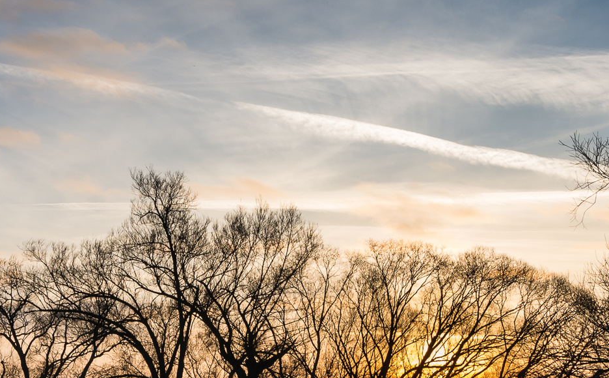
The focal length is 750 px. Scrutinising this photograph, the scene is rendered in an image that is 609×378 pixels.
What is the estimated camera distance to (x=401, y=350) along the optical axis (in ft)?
103

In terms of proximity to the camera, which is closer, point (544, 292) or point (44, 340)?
point (544, 292)

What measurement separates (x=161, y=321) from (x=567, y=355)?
1696cm

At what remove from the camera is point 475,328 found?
30.4m

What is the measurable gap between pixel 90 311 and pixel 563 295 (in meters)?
18.3

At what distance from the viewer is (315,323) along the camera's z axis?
33.3 m

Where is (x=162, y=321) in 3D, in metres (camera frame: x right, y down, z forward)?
(-5.26, 4.90, 27.14)

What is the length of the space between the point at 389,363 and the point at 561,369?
1716 cm

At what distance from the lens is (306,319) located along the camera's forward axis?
3213 centimetres

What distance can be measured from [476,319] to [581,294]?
6501 mm

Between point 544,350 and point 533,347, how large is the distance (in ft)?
32.6

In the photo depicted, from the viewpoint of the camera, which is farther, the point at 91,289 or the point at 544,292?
the point at 544,292

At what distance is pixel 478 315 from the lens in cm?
3095

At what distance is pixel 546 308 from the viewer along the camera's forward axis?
30.0 m

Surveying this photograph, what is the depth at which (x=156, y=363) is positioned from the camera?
84.1 feet

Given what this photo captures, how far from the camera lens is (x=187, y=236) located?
24.1 m

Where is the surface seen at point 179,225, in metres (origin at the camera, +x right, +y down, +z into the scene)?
(-4.06, 1.20, 23.97)

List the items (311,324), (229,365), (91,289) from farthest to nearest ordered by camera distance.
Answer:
(311,324) → (229,365) → (91,289)

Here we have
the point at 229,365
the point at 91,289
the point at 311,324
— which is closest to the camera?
the point at 91,289

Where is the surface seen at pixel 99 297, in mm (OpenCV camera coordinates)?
(-6144, 3249, 21926)

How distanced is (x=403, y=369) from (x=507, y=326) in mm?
4546

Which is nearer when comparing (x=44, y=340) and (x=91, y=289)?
(x=91, y=289)

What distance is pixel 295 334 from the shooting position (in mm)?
28579
